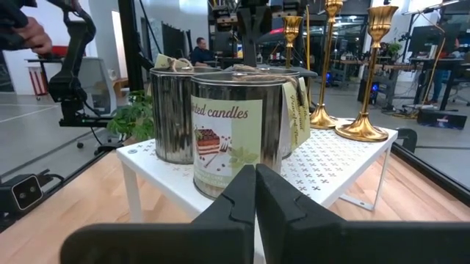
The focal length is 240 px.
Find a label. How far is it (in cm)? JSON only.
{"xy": [228, 120], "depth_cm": 15.6}
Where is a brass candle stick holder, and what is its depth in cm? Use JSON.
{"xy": [360, 131], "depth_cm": 31.6}
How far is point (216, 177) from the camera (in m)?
0.17
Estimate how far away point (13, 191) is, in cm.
35.3
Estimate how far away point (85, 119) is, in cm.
82.5
